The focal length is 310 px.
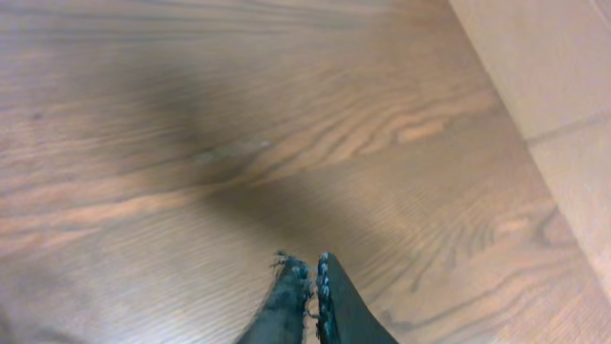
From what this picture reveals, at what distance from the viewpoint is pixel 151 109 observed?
327mm

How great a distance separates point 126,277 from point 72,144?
0.135 meters

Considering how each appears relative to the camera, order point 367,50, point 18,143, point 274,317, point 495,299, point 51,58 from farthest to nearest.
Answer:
1. point 367,50
2. point 495,299
3. point 51,58
4. point 18,143
5. point 274,317

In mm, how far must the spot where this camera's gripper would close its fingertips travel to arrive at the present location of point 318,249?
255

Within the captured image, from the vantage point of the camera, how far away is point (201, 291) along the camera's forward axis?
0.288 meters

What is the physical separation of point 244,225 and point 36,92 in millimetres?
236

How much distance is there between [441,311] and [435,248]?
0.074 metres

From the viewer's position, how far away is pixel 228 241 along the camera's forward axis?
0.312 m

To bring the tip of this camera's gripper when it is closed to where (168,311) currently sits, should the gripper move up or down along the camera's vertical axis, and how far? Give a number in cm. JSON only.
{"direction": "down", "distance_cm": 9.1}

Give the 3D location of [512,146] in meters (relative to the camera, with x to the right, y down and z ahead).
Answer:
(0.361, -0.041, 0.529)

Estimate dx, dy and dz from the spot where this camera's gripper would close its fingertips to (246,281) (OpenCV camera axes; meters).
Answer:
(-0.055, 0.075, 0.211)

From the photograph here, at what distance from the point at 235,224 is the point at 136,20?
0.856ft

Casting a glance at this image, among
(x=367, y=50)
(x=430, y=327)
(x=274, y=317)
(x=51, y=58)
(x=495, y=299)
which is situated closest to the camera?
(x=274, y=317)

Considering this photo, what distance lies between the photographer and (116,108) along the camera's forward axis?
31.4 centimetres

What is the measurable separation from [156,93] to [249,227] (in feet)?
0.583

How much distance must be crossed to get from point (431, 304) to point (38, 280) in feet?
1.306

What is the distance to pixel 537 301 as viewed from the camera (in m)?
0.437

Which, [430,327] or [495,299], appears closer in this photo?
[430,327]

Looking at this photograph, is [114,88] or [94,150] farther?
[114,88]

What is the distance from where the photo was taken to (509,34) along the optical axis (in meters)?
0.488

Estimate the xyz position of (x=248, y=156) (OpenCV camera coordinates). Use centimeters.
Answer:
(-6.1, -1.6, 35.0)

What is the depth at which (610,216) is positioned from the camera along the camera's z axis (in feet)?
1.480

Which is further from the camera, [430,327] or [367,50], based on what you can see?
[367,50]

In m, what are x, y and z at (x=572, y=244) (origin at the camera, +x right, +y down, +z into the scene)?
(0.445, 0.121, 0.506)

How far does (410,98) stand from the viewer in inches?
18.72

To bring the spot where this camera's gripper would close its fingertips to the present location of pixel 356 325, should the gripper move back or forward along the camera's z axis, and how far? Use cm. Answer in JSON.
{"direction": "back", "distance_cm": 3.6}

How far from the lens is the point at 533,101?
0.487 m
